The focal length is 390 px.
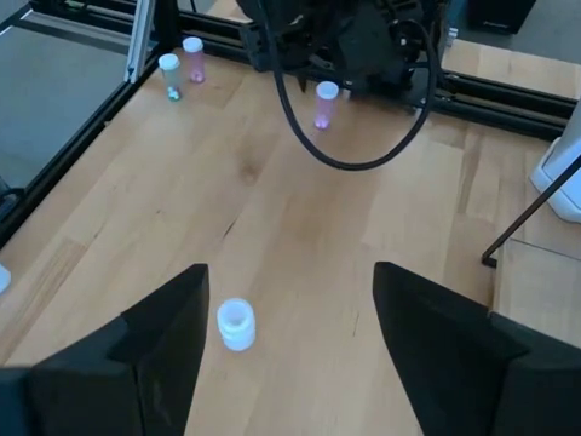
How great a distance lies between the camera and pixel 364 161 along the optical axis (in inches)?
20.50

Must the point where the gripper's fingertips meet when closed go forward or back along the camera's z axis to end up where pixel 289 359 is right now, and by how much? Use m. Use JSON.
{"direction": "forward", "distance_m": 0.268}

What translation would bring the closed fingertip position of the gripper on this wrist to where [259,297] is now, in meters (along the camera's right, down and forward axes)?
(-0.035, 0.066, 0.301)

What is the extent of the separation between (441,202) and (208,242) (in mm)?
283

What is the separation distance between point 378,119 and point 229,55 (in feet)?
0.858

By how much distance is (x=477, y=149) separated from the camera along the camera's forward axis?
0.541 meters

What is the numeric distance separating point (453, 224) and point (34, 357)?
471 mm

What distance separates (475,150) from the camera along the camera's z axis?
21.25 inches

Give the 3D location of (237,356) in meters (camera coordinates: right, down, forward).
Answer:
(-0.051, 0.134, 0.376)

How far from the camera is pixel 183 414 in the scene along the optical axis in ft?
0.260

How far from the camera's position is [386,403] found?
36.2cm

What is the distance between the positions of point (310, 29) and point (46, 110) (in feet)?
5.944

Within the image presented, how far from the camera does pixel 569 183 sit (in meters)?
0.459

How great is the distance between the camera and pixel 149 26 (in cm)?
57.4

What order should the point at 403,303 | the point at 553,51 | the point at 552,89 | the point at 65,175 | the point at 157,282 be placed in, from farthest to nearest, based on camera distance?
the point at 553,51 > the point at 552,89 > the point at 65,175 > the point at 157,282 > the point at 403,303

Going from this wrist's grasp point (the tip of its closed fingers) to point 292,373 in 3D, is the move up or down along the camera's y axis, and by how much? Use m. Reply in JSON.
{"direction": "down", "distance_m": 0.129}

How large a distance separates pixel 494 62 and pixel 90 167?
24.92 inches

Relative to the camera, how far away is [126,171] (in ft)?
1.617

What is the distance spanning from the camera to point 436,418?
84 mm

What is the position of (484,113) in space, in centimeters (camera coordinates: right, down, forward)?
(26.8, -14.5, 55.9)

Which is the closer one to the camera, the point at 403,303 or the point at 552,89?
the point at 403,303

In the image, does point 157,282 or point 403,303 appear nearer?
point 403,303

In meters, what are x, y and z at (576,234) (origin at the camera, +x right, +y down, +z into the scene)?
(0.328, 0.019, 0.473)

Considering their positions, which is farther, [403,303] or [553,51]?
[553,51]

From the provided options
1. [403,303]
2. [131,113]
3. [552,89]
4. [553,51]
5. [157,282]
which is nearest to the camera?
[403,303]

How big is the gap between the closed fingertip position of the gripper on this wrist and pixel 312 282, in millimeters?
318

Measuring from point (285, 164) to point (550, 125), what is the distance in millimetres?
365
